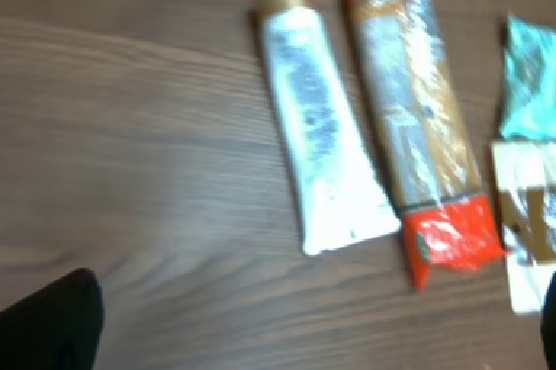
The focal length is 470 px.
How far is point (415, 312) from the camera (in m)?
0.397
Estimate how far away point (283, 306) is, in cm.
36.6
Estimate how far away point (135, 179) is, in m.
0.352
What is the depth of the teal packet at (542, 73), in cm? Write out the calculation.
True size: about 11.3 cm
Edges: (538, 139), (546, 27)
Size in the image = sqrt((546 - 538)^2 + (139 - 27)^2) = 112 px
Distance from the camera = focal length * true size / size in the image = 470 * 11.3 / 112 = 47.4 cm
